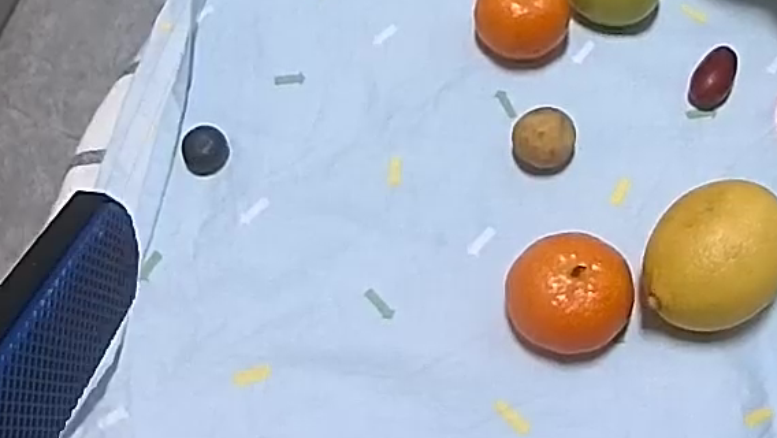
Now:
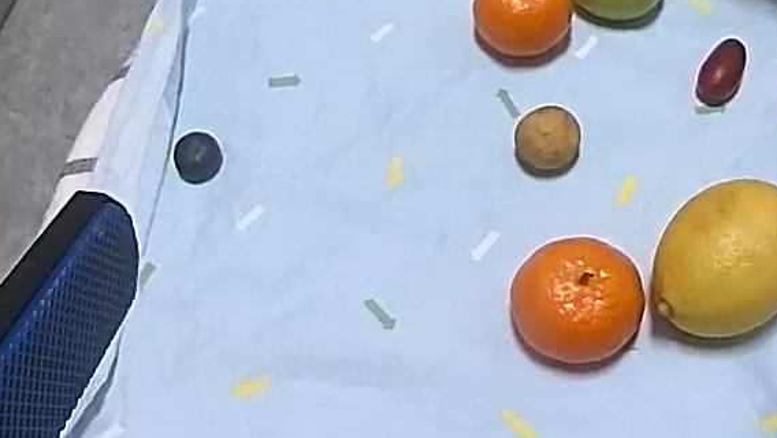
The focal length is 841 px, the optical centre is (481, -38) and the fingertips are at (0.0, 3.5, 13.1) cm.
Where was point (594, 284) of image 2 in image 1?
[587, 277]
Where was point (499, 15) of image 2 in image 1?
[499, 19]
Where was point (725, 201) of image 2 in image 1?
[714, 201]
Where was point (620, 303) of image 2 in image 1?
[611, 295]
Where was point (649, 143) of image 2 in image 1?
[643, 145]
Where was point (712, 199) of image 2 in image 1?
[701, 198]
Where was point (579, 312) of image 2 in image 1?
[571, 304]
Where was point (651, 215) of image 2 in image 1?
[644, 215]
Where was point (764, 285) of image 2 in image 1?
[750, 282]
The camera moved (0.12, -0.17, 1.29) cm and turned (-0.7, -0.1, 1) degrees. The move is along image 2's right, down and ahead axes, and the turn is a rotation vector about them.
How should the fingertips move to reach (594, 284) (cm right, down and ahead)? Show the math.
Match in image 1: (587, 277)
Lens distortion: significant, but it mostly cancels in the depth
With the camera's turn undone = (587, 277) rotated by (0.7, 0.1, -1) degrees = (593, 264)
Disparity in y = 264 - 284 = -20 px
Pixels from centre = 264 - (-38) = 302 px
Depth = (focal length * move down - pixels from centre * move ahead) / disparity = (841 * (-0.17) - 302 * 1.29) / (-20) = (-142.97 - 389.58) / (-20) = -532.55 / (-20) = 26.6 cm
Right of the camera: about 3.8 cm
Down from the camera: about 10.8 cm
Offset = (right, down, depth) - fingertips = (3.8, 10.8, 26.6) - (0.0, 3.5, 13.1) = (3.8, 7.3, 13.5) cm
Between the fingers? no
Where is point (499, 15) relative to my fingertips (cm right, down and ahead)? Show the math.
Match in image 1: (499, 19)
Lens distortion: small
With the camera's turn undone = (499, 19) rotated by (0.7, 0.1, -1) degrees = (501, 8)
Disparity in y = 8 - 15 = -7 px, too small to triangulate
Depth by eye: about 36.7 cm
Right of the camera = (x - centre x) * depth / focal length = (499 - 481) * 36.7 / 841 = 0.8 cm
Down from the camera = (y - centre y) * depth / focal length = (15 - (-38)) * 36.7 / 841 = 2.3 cm
Offset = (right, down, depth) - fingertips = (0.8, 2.3, 36.7) - (0.0, 3.5, 13.1) = (0.8, -1.2, 23.6) cm
Between the fingers? no
